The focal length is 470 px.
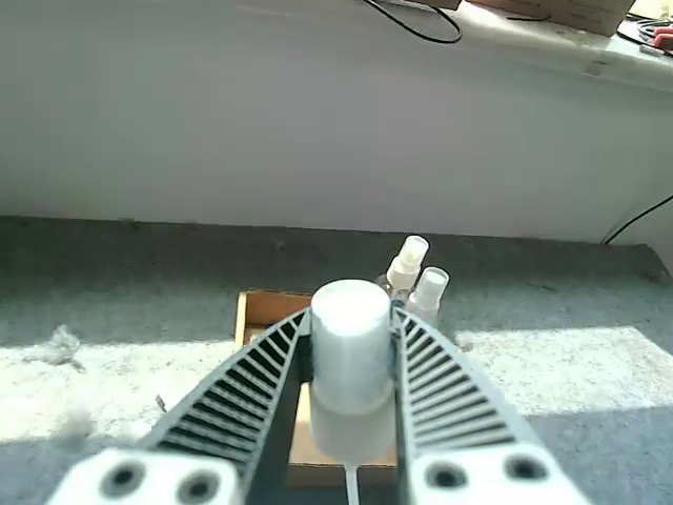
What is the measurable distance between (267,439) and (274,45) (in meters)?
0.393

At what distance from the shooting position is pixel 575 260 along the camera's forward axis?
652 millimetres

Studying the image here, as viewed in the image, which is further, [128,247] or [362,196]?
[362,196]

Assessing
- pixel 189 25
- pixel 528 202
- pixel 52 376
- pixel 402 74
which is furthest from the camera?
pixel 528 202

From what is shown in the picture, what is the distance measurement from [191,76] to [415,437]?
40.7 cm

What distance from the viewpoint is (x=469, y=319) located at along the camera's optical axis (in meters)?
0.516

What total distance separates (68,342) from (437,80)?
1.347 feet

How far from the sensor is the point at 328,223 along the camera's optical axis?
22.46 inches

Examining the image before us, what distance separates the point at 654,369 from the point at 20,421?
0.606 meters

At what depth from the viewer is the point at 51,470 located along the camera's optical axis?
31.3 centimetres

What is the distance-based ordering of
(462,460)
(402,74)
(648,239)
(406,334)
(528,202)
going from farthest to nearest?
1. (648,239)
2. (528,202)
3. (402,74)
4. (406,334)
5. (462,460)

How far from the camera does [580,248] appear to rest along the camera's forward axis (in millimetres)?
678

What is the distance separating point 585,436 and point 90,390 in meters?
0.427

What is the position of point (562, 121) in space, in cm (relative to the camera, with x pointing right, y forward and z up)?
(25.8, 54.4, 14.8)

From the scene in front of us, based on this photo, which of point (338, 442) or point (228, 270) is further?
point (228, 270)

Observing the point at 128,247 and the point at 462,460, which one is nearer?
the point at 462,460

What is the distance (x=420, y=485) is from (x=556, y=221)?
0.663 meters

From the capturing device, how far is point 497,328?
1.692 feet

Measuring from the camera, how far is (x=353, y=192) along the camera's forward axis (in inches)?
21.55

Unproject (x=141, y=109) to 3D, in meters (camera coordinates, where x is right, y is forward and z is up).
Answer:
(-0.175, 0.429, 0.127)

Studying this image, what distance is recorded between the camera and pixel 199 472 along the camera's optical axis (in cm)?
7.5

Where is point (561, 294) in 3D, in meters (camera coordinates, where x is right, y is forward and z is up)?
(0.278, 0.588, -0.053)

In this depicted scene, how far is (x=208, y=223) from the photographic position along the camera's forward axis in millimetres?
531
